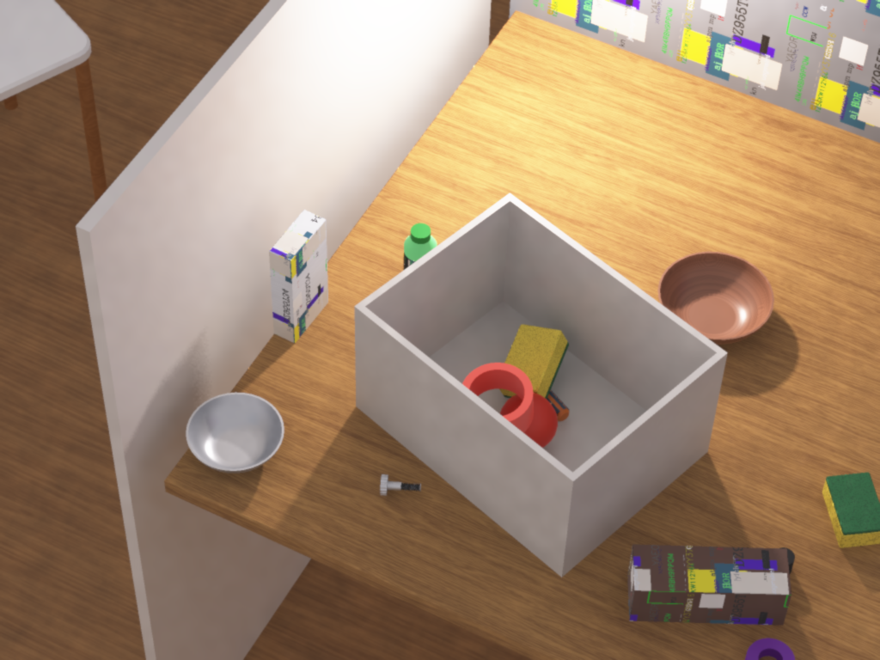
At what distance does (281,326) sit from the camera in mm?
3099

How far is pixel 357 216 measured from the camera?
3.42m

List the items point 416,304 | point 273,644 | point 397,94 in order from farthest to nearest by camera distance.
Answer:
point 273,644 > point 397,94 > point 416,304

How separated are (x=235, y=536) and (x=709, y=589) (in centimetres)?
97.6

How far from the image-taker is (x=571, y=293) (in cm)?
301.6

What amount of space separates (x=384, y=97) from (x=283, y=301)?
0.45m

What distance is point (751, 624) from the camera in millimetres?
2823

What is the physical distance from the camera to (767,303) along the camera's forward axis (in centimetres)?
312.8

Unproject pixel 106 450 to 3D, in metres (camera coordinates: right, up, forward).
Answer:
(-0.626, -0.227, 4.028)

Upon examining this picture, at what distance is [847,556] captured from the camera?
2.90 metres

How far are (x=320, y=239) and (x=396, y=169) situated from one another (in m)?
0.50

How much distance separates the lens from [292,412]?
3.03 meters

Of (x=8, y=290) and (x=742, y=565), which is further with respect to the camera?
(x=8, y=290)

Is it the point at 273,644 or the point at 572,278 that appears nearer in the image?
the point at 572,278

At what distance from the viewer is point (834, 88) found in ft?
11.04

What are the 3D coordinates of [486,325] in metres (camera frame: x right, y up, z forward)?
(0.069, 0.007, 3.137)

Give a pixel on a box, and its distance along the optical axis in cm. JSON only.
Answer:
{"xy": [299, 276], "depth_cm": 302.1}

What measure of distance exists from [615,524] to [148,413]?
0.66 m
